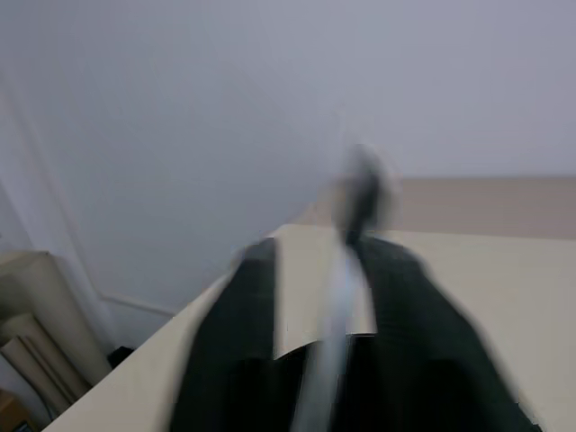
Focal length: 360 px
Is the distance from the camera to the spot at pixel <222, 297> greater than the distance to the spot at pixel <44, 387>? Write 1 for yes and 0 for no.
0
Is the distance from the camera to the spot at pixel <408, 295> greater than the distance to the spot at pixel <67, 387>? Write 1 for yes and 0 for no.
0
Is the distance from the camera to the spot at pixel <45, 348> greater than the distance to the spot at pixel <144, 94>? Write 1 for yes and 0 for no.
1
